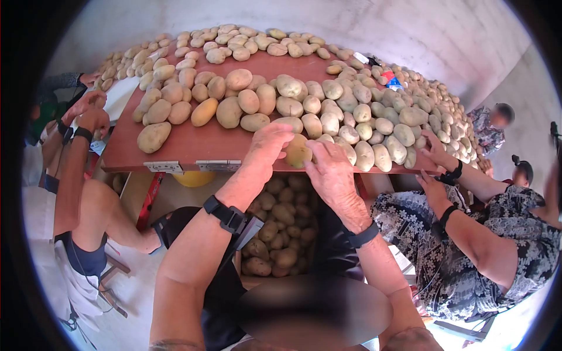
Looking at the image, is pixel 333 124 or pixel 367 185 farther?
pixel 367 185

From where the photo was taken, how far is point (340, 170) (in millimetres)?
285

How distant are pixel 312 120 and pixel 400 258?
0.90m

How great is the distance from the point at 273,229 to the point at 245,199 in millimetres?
352

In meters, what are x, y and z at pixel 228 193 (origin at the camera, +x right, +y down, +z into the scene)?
(-0.093, 0.017, 0.235)

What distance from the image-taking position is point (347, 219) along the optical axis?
0.940 ft

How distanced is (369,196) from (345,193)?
0.55m

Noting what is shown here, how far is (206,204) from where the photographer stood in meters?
0.23

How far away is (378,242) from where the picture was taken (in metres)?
0.28

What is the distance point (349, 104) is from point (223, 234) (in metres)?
0.48

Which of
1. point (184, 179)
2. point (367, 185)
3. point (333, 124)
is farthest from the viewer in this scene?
point (367, 185)

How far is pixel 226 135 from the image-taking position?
1.279 ft

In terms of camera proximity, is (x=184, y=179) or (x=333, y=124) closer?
(x=333, y=124)

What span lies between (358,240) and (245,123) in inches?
13.63

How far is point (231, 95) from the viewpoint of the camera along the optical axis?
0.40 metres

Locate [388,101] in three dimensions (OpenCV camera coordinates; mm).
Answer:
(300, -262, 495)

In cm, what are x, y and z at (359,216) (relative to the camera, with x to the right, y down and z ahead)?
(10.4, 5.8, 28.6)

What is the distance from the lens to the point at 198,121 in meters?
0.36

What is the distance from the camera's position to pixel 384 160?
0.45 m

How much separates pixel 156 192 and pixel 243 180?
67.3 cm

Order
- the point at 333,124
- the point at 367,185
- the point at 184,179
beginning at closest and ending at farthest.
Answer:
1. the point at 333,124
2. the point at 184,179
3. the point at 367,185

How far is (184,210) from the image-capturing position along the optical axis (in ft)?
0.93
